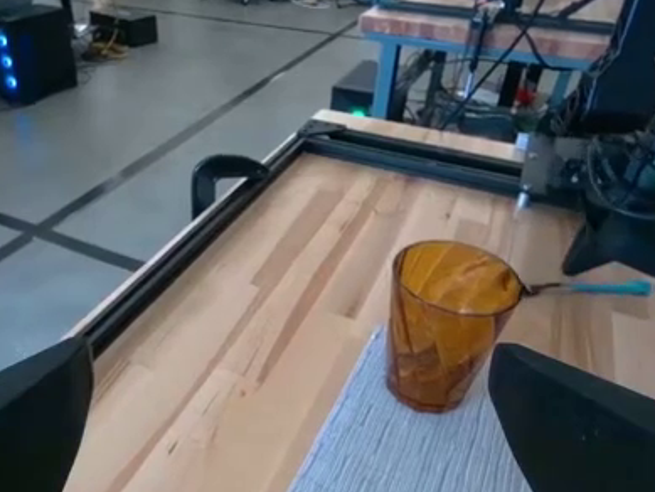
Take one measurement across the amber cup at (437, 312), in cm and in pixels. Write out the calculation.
Real span ≈ 13.3 cm
Edges: (392, 391), (475, 248)
Span in the image = √((475 − 392)² + (391 − 248)²) = 165 px
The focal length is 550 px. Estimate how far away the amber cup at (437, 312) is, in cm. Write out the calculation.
Depth = focal length × real span / span in the image = 550 × 13.3 / 165 = 44.3 cm
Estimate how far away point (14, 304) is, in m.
1.922
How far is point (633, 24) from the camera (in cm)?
56.5
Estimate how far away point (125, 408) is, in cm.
44.8
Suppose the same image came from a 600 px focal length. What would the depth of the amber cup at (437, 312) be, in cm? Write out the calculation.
Depth = focal length × real span / span in the image = 600 × 13.3 / 165 = 48.4 cm
